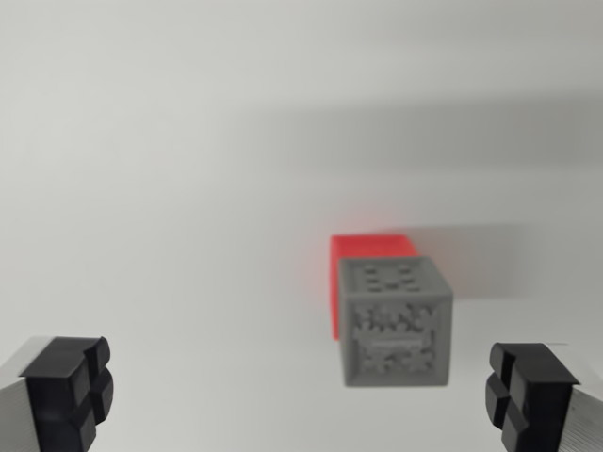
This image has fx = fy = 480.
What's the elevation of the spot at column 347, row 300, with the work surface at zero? 10.5 cm.
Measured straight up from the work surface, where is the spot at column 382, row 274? 7.1 cm.
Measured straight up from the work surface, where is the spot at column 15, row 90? 0.0 cm.
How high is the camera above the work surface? 32.2 cm.
